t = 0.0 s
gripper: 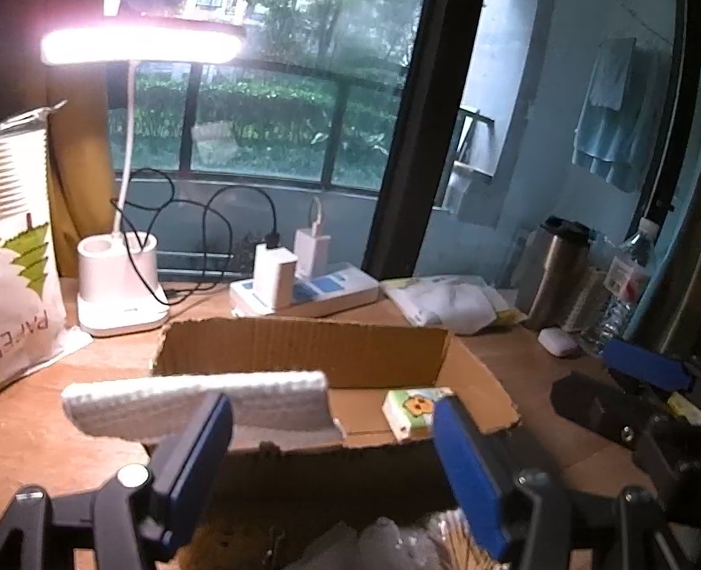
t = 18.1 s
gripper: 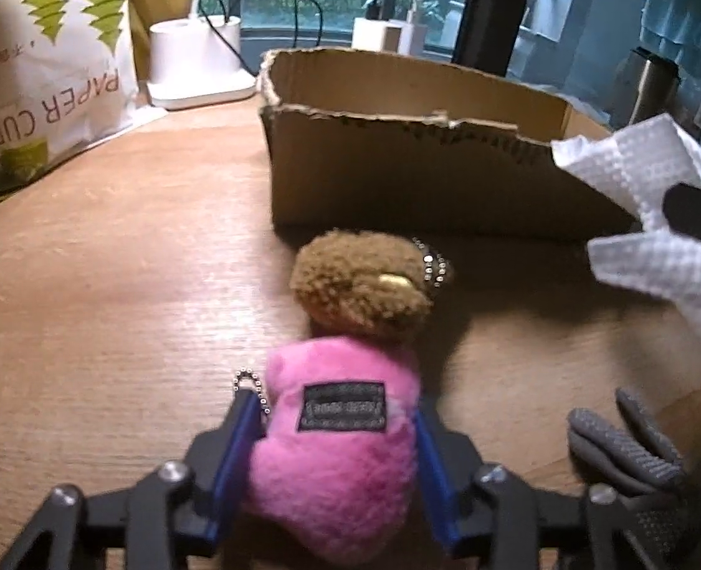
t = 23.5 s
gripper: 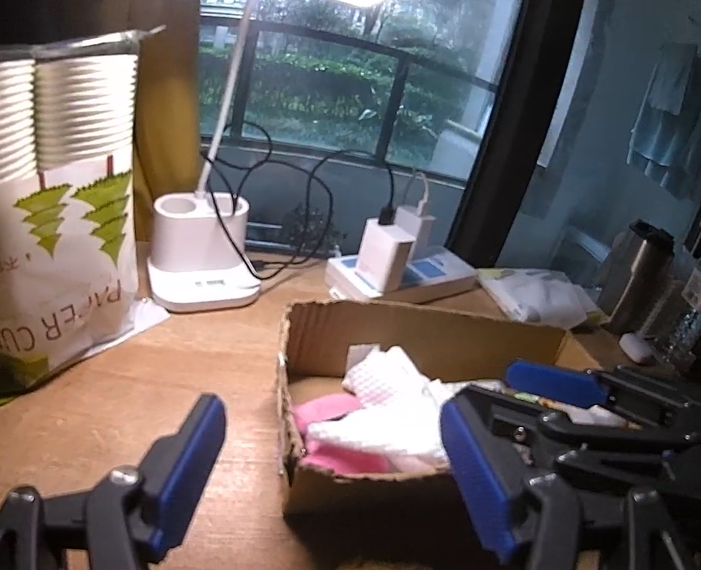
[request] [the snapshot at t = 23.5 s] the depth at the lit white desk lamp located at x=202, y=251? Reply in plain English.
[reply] By my estimate, the lit white desk lamp located at x=202, y=251 is 0.330 m from the camera.
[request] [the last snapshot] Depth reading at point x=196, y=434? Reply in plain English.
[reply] Along the camera's viewing axis, point x=196, y=434 is 0.089 m out.
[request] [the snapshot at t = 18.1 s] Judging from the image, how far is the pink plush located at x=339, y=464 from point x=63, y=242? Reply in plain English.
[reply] Between the pink plush located at x=339, y=464 and point x=63, y=242, the distance is 0.184 m.
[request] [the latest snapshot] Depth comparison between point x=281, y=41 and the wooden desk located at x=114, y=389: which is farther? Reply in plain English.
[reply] Comparing point x=281, y=41 with the wooden desk located at x=114, y=389, the object at greater depth is point x=281, y=41.
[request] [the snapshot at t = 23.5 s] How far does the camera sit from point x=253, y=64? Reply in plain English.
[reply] Measured from the camera, point x=253, y=64 is 0.411 m away.
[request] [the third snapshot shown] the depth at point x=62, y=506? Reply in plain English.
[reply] The z-distance from the camera to point x=62, y=506 is 0.057 m.
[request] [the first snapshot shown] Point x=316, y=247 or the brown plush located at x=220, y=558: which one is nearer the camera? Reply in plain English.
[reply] The nearer to the camera, of point x=316, y=247 and the brown plush located at x=220, y=558, is the brown plush located at x=220, y=558.
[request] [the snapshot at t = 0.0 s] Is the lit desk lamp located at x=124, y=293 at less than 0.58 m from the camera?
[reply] Yes
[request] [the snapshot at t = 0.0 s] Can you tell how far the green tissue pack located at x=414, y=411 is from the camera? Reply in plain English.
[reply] The green tissue pack located at x=414, y=411 sits 0.296 m from the camera.
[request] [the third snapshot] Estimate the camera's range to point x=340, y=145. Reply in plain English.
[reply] From the lens, point x=340, y=145 is about 0.505 m away.
